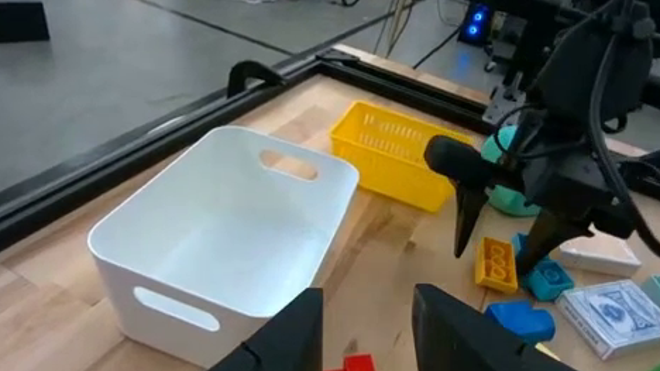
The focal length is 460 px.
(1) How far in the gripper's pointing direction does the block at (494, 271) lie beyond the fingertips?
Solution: 11.3 inches.
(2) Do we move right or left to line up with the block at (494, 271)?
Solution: Right.
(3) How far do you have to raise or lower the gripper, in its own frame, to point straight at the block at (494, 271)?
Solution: Down by 5.1 inches.
